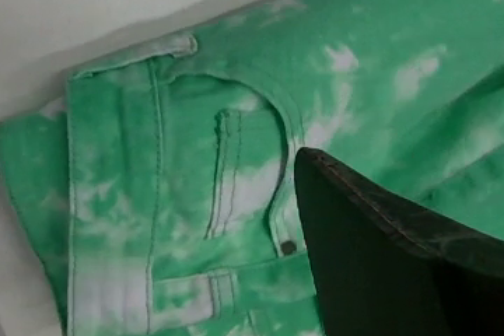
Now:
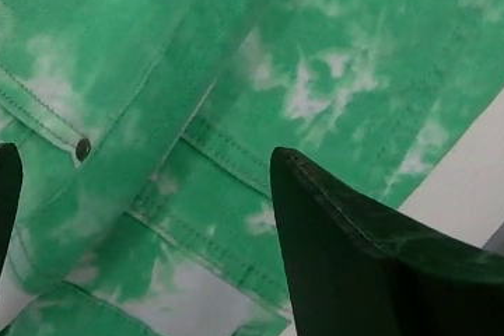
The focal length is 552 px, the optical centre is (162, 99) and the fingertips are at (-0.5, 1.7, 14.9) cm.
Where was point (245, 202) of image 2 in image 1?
[309, 323]
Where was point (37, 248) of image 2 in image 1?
[241, 291]
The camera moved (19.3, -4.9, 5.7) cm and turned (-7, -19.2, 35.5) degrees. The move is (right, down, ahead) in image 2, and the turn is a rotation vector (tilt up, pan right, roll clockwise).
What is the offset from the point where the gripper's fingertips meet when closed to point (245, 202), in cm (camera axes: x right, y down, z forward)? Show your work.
Same point in image 1: (309, 323)
Lens distortion: small
Without the rotation = (309, 323) rotated by (7, 19.2, -35.5) degrees = (623, 80)
Shift in x = 623 − 245 = 378 px
Pixels from centre = 623 − 162 = 461 px
Depth = (focal length × move right − pixels from centre × move ahead) ÷ shift = (552 × 19.3 − 461 × 5.7) ÷ 378 = (10653.6 − 2627.7) ÷ 378 = 8025.9 ÷ 378 = 21.2 cm
Right of the camera = (x − centre x) × depth ÷ focal length = (245 − 162) × 21.2 ÷ 552 = 3.2 cm
Down from the camera = (y − centre y) × depth ÷ focal length = (202 − 99) × 21.2 ÷ 552 = 4.0 cm
Offset = (right, down, depth) − fingertips = (3.2, 4.0, 21.2) − (-0.5, 1.7, 14.9) = (3.7, 2.3, 6.3) cm
If I closed now, would that point be between the fingertips? no
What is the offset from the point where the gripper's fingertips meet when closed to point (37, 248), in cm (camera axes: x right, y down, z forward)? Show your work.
Same point in image 1: (241, 291)
Lens distortion: small
Without the rotation = (241, 291) rotated by (7, 19.2, -35.5) degrees = (523, 94)
Shift in x = 523 − 37 = 486 px
Pixels from centre = 523 − 162 = 361 px
Depth = (focal length × move right − pixels from centre × move ahead) ÷ shift = (552 × 19.3 − 361 × 5.7) ÷ 486 = (10653.6 − 2057.7) ÷ 486 = 8595.9 ÷ 486 = 17.7 cm
Right of the camera = (x − centre x) × depth ÷ focal length = (37 − 162) × 17.7 ÷ 552 = -4.0 cm
Down from the camera = (y − centre y) × depth ÷ focal length = (248 − 99) × 17.7 ÷ 552 = 4.8 cm
Offset = (right, down, depth) − fingertips = (-4.0, 4.8, 17.7) − (-0.5, 1.7, 14.9) = (-3.5, 3.1, 2.8) cm
If I closed now, would that point be between the fingertips? no
